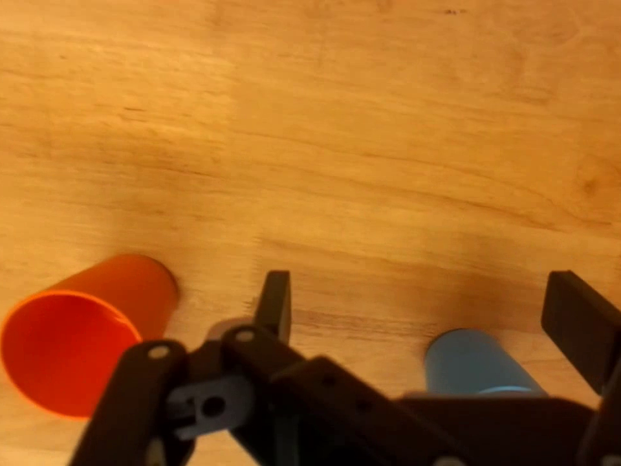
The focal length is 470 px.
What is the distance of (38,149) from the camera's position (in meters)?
0.310

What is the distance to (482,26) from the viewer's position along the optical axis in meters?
0.274

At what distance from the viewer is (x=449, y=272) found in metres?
0.322

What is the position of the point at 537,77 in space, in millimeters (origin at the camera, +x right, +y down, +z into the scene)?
(137, -94, 281)

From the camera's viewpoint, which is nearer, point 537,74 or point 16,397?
point 537,74

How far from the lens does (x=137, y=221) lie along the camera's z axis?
321 millimetres

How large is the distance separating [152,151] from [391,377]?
0.230 metres

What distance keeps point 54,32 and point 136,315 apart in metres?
0.174

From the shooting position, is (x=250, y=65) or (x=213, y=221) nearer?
(x=250, y=65)

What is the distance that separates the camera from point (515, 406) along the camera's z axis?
9.1 cm

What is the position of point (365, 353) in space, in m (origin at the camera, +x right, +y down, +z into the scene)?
(0.041, 0.088, 0.345)

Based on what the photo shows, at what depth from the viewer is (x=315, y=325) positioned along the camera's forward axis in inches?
13.37

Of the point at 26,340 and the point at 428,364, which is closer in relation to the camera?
the point at 26,340

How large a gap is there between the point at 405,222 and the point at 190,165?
0.145 metres

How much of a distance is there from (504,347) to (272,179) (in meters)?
0.206

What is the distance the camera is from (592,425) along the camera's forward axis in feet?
0.244

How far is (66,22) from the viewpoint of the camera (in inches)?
11.25
